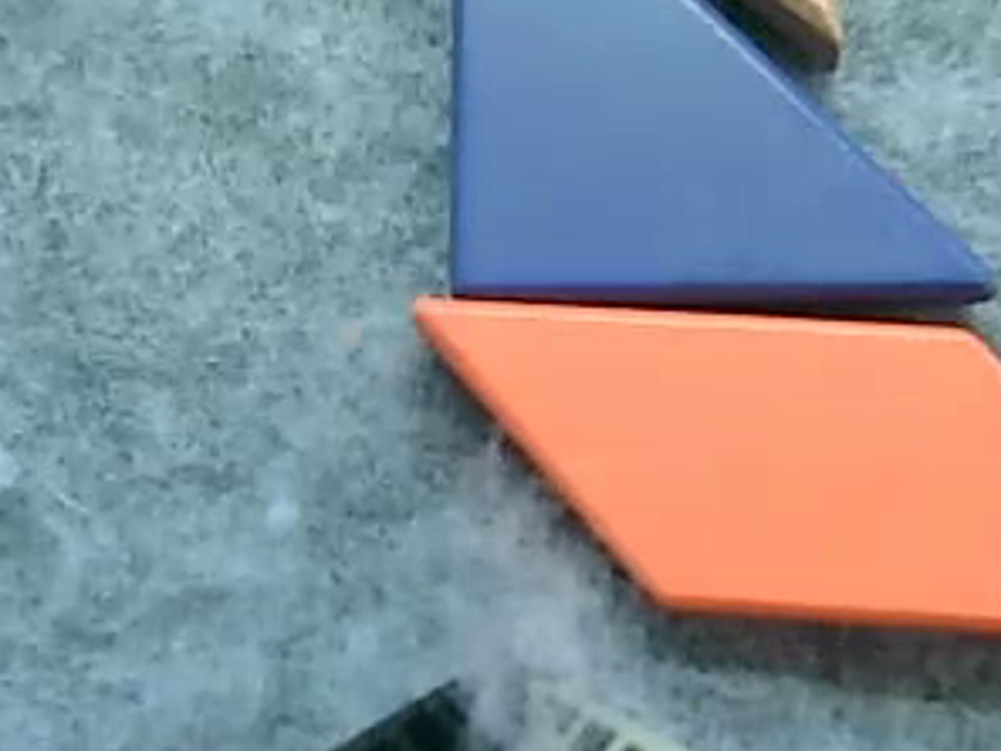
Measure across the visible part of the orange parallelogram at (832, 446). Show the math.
True size ≈ 2.5 cm
Endpoints: (821, 619), (841, 322)
Apparent size = √((841 - 821)² + (619 - 322)²) = 298 px
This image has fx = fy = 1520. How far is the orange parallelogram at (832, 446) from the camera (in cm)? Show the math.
Depth = focal length · true size / apparent size = 1520 · 2.5 / 298 = 12.8 cm
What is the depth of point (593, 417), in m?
0.127
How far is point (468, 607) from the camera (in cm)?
13.5
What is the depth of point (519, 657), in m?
0.134
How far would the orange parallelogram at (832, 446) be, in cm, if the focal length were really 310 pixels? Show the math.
Depth = focal length · true size / apparent size = 310 · 2.5 / 298 = 2.6 cm
